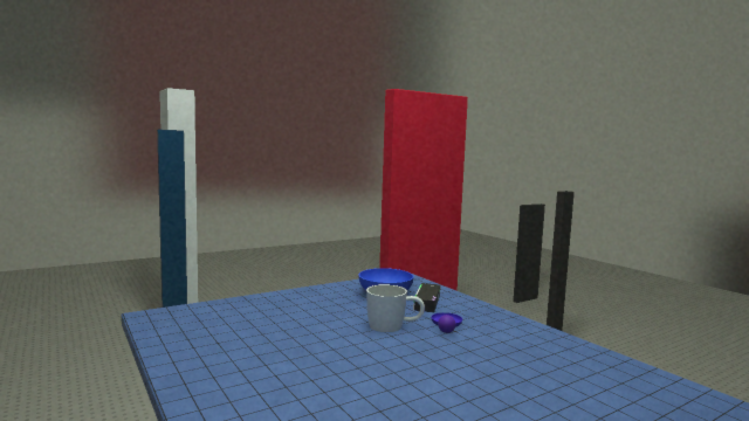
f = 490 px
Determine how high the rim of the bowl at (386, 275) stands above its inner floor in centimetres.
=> 4.7
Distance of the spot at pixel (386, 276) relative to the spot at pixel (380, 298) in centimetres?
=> 35.2
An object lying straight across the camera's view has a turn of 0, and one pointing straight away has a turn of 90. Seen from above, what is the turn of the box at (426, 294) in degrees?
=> 77
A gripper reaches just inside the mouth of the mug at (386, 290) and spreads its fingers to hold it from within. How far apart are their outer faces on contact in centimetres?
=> 8.6
